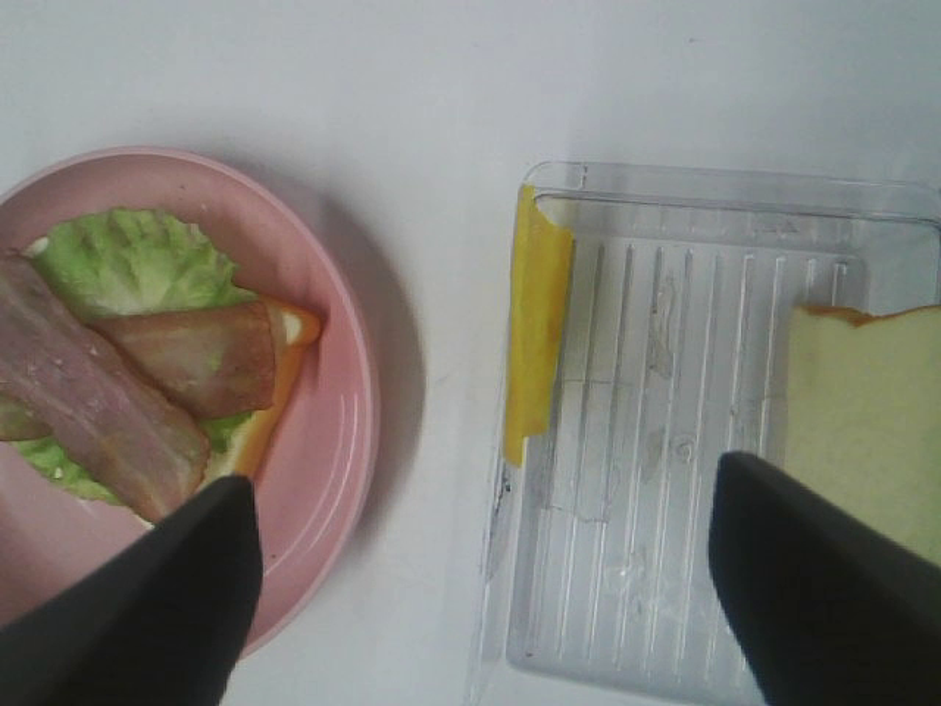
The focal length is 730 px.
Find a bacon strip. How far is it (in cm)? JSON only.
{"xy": [138, 444], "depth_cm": 28.6}
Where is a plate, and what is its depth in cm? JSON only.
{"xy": [312, 481], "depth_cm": 30.2}
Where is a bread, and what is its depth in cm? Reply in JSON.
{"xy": [863, 374], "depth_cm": 22.3}
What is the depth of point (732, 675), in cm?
27.7
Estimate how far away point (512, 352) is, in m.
0.229
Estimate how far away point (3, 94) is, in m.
0.341
